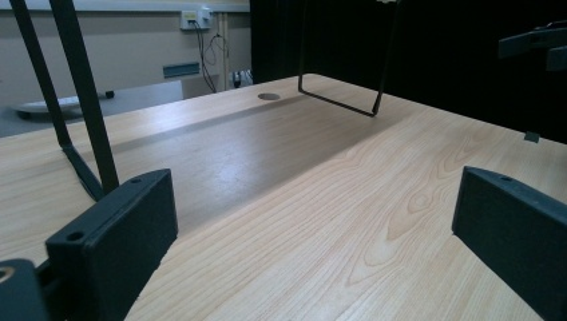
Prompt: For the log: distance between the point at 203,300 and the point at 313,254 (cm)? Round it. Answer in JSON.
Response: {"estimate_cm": 11}

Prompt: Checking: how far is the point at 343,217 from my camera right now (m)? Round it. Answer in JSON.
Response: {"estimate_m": 0.35}

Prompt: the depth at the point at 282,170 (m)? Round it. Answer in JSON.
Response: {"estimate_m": 0.43}

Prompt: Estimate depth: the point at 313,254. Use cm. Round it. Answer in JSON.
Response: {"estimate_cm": 29}

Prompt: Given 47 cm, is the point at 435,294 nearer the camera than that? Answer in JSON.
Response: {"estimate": true}

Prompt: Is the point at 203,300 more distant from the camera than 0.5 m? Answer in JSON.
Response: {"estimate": false}

